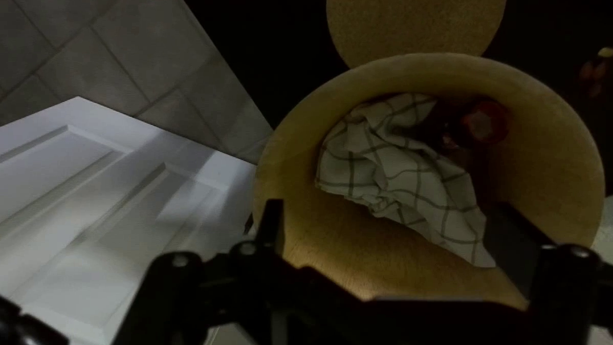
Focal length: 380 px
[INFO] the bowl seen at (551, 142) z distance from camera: 31 centimetres
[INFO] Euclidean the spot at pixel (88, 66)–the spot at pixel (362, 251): 123 centimetres
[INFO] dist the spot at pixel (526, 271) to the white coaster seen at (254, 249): white coaster not found
